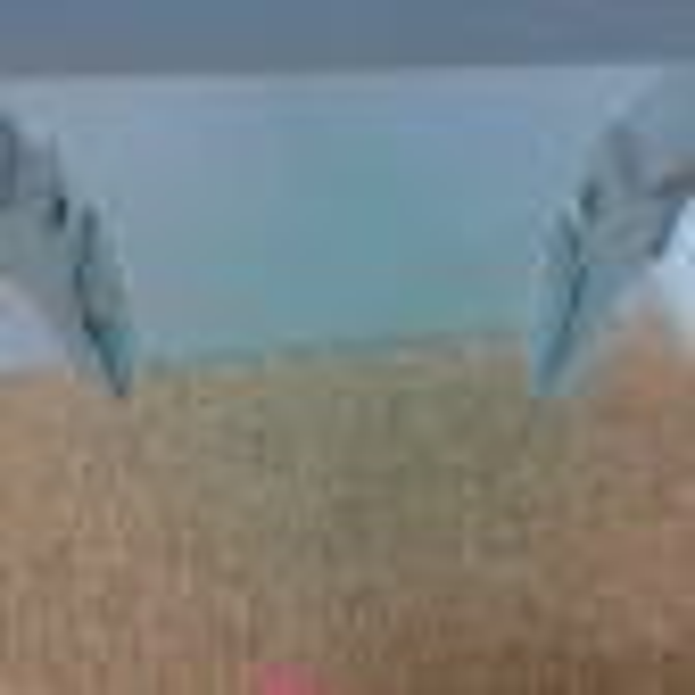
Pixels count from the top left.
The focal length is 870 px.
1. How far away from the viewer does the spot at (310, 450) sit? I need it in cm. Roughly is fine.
The camera is 37 cm from the spot at (310, 450).
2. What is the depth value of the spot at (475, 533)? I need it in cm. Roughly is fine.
Roughly 33 cm from the viewpoint.
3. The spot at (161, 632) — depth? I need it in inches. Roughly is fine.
It's about 12 in away.
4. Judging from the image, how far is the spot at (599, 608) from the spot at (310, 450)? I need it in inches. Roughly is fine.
5 in or so.
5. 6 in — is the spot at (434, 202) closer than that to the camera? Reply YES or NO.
NO.
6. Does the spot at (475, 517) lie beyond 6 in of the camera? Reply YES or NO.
YES.
